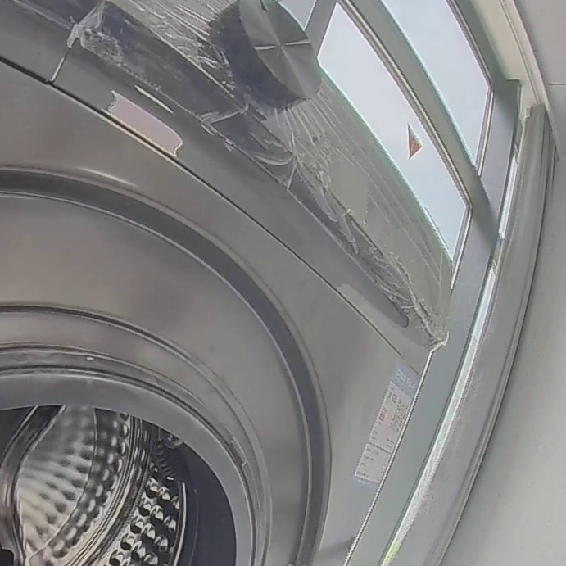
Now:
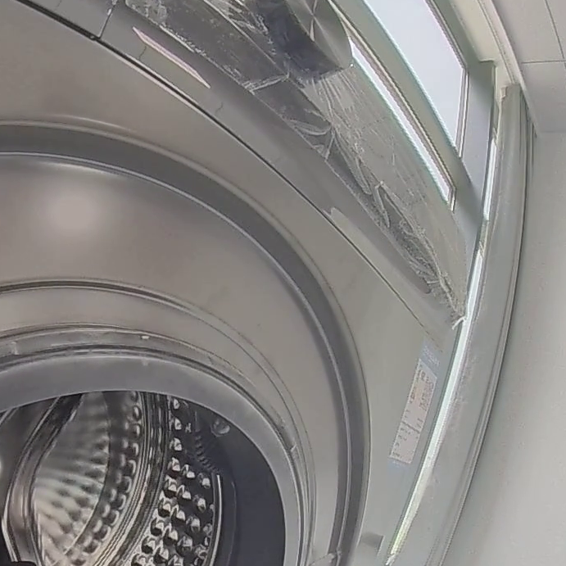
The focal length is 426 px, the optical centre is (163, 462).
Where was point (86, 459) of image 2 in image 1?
[76, 454]
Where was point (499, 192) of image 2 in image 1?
[516, 212]
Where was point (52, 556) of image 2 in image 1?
[35, 546]
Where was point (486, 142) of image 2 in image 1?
[507, 161]
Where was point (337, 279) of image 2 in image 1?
[297, 306]
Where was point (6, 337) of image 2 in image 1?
out of view
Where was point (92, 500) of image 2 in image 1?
[78, 494]
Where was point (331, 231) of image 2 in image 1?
[292, 260]
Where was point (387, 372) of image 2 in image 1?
[353, 395]
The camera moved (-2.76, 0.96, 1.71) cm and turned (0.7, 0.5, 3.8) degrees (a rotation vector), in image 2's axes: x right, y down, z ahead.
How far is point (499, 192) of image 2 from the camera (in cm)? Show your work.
Match in image 1: (516, 212)
Lens distortion: too large to triangulate
Depth: about 154.8 cm
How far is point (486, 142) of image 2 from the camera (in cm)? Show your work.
Match in image 1: (507, 161)
Lens distortion: too large to triangulate
Depth: about 154.1 cm
